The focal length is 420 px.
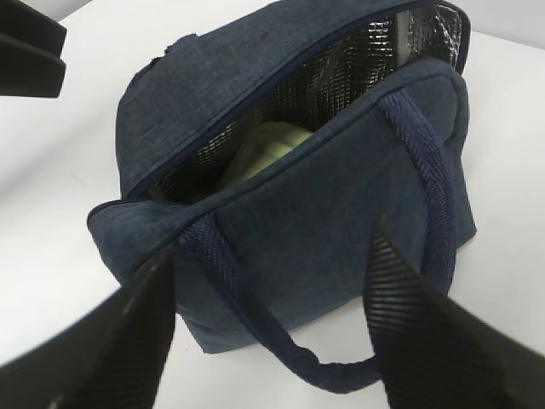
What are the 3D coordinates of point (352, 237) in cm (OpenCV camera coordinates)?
(4.2, 2.6, 22.2)

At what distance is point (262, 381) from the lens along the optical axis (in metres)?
0.310

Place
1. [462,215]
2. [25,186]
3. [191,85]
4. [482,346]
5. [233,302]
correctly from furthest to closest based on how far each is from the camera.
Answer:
1. [25,186]
2. [462,215]
3. [191,85]
4. [233,302]
5. [482,346]

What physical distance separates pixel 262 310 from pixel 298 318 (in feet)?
0.307

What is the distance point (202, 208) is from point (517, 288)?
0.269 m

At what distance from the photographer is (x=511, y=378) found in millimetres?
62

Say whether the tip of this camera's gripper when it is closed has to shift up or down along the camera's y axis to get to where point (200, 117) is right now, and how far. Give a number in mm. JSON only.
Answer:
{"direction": "up", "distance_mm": 64}

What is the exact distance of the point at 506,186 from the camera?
377mm

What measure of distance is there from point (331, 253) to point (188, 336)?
0.573 ft

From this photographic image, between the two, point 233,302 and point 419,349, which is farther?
point 233,302

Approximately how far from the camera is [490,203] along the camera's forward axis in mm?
369

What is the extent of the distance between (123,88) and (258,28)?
0.373 metres

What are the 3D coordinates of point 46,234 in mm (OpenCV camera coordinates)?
(-228, 46, 421)

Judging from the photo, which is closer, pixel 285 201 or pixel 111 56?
pixel 285 201

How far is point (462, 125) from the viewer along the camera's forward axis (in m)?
0.253

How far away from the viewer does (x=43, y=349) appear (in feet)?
0.240

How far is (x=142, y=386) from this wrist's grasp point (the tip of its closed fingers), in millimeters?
44

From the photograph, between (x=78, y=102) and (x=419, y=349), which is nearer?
(x=419, y=349)

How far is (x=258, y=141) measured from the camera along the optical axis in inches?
11.80

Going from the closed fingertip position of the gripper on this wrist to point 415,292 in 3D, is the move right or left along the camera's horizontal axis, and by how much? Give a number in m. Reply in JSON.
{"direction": "right", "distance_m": 0.032}

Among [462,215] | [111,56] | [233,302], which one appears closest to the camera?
[233,302]

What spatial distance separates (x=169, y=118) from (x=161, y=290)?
0.145 m

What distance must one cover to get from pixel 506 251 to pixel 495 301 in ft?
0.148

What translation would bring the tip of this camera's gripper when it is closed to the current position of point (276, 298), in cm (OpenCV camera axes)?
(0.2, 3.3, 10.2)

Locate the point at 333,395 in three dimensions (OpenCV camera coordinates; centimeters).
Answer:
(4.2, 14.6, 29.7)

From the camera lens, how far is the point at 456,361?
6.9 cm

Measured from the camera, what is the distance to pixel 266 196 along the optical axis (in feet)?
0.590
